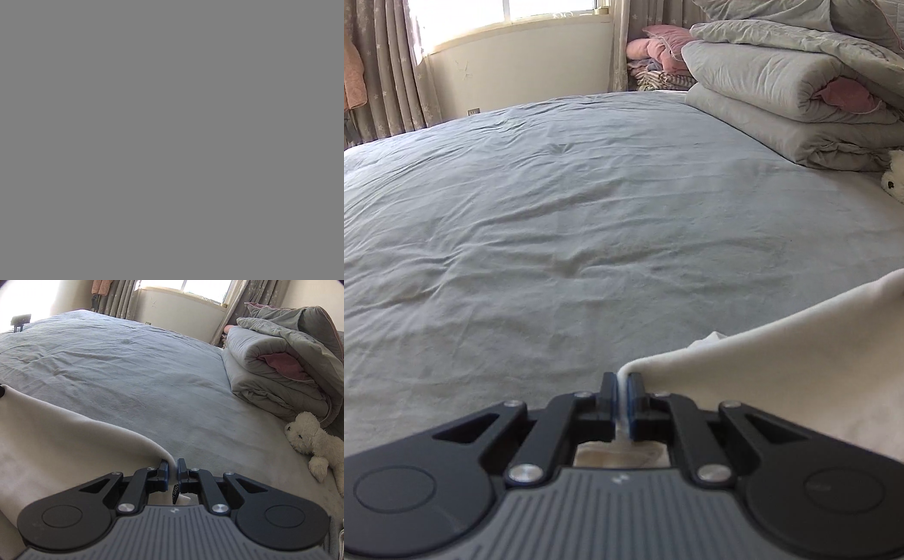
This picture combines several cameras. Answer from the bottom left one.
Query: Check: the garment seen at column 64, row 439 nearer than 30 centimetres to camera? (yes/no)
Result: yes
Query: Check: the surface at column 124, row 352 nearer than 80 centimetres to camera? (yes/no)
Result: yes
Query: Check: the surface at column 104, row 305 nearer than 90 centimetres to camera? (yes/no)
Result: no
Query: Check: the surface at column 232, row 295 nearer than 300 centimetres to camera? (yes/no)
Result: yes
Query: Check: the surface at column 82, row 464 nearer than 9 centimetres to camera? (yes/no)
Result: no
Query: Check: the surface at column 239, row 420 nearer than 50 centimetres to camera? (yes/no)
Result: yes
